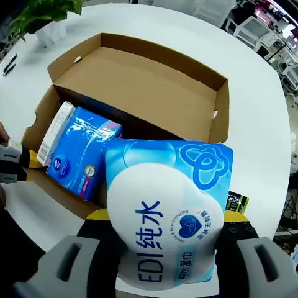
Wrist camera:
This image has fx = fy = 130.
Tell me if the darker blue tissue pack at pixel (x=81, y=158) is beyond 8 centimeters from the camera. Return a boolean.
true

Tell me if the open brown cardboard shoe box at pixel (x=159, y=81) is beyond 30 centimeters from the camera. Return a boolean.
false

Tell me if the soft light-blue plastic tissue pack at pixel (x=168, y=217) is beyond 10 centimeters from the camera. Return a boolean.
false

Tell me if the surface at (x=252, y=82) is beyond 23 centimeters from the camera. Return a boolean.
true

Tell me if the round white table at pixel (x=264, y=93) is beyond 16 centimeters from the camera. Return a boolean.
true

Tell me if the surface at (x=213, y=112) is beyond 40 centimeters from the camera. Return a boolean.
false

